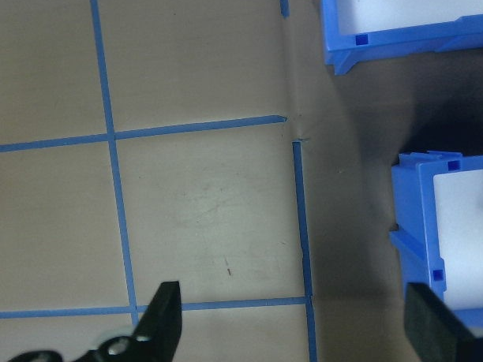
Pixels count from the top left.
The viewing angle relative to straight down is 11°.
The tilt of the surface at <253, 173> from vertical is 90°.
